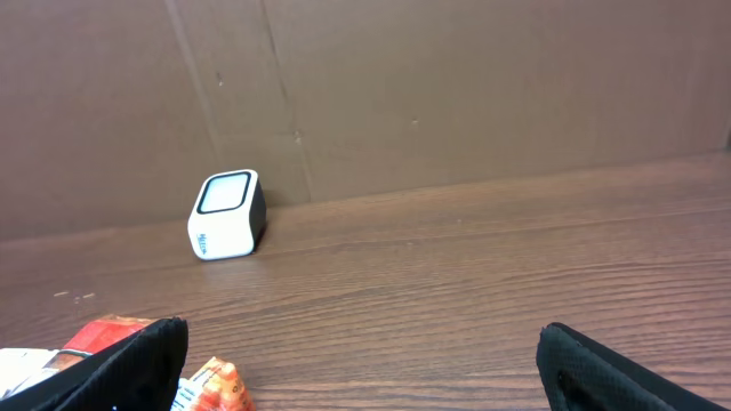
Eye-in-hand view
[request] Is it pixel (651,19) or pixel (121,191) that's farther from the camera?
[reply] Between pixel (651,19) and pixel (121,191), the more distant from the lens is pixel (121,191).
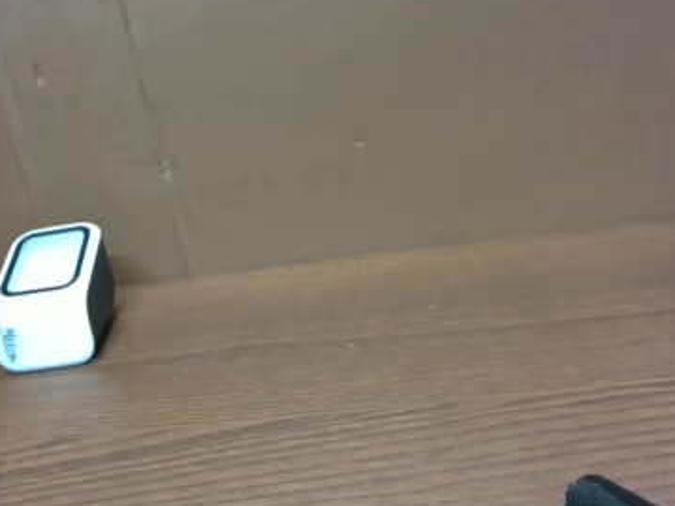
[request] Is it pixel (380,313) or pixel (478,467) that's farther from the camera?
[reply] Between pixel (380,313) and pixel (478,467), the more distant from the lens is pixel (380,313).
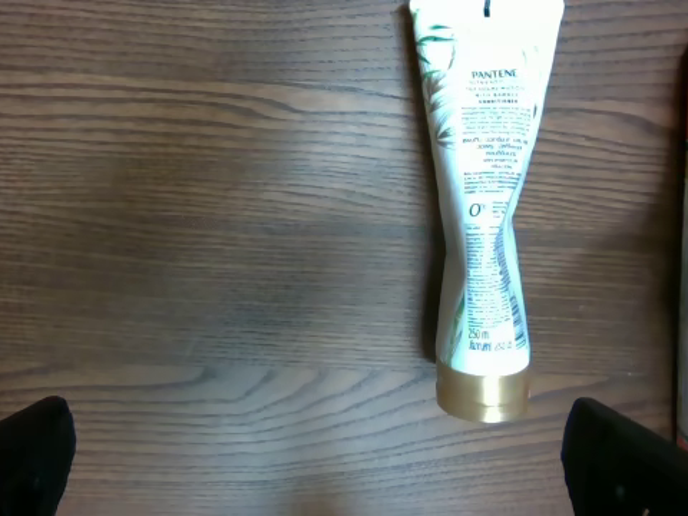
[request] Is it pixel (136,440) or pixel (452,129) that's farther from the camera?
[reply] Between pixel (136,440) and pixel (452,129), the more distant from the lens is pixel (136,440).
